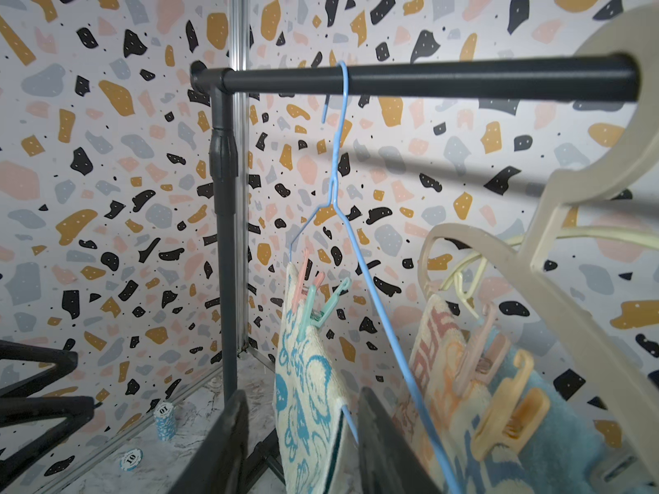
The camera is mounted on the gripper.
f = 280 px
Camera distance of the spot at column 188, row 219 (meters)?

about 0.649 meters

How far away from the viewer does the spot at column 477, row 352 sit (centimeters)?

about 21.7 centimeters

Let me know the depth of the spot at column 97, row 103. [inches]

about 17.7 inches

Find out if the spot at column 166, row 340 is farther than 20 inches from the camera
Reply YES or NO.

YES

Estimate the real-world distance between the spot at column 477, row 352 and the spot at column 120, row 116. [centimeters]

about 64.2 centimeters

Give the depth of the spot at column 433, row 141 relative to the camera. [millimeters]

about 479 millimeters

